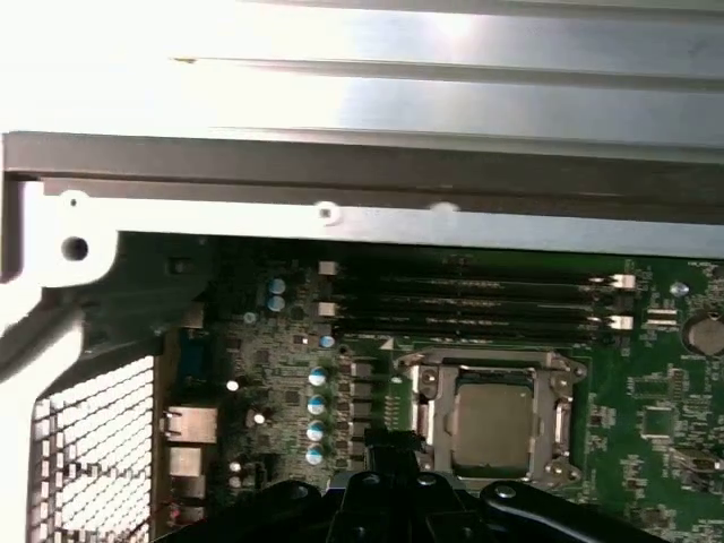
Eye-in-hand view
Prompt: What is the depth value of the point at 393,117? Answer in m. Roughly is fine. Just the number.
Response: 0.26

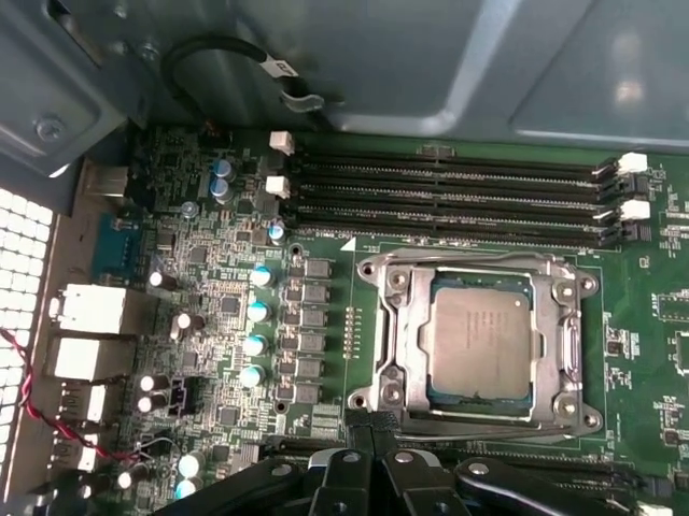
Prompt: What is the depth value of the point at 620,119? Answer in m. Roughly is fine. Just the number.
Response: 0.17

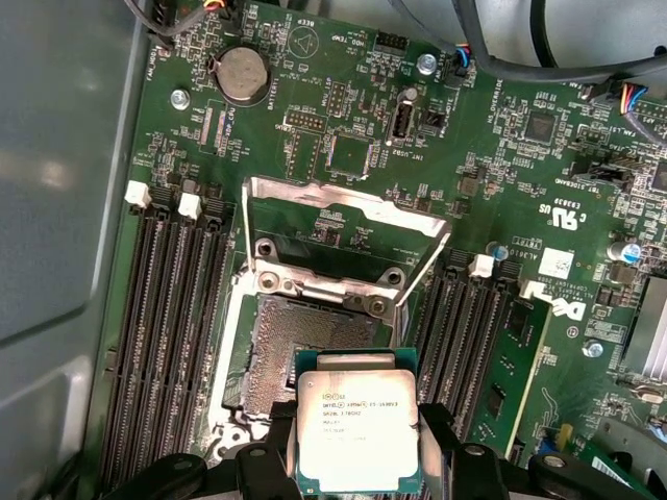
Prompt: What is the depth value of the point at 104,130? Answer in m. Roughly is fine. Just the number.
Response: 0.15

